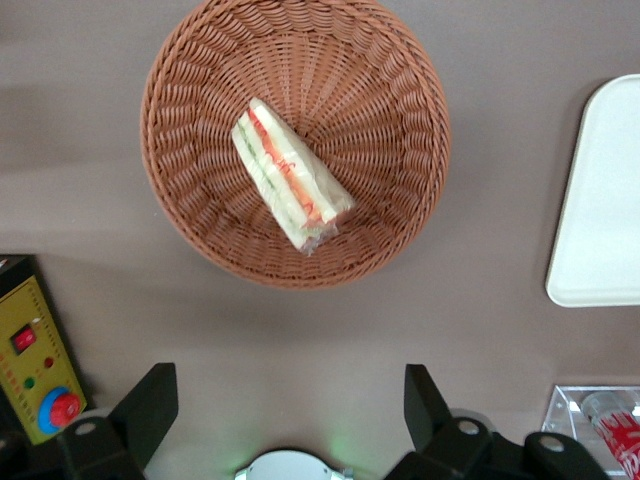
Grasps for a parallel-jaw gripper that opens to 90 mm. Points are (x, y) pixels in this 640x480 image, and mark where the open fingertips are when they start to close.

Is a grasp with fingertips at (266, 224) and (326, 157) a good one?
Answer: Yes

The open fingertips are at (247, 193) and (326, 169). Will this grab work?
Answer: No

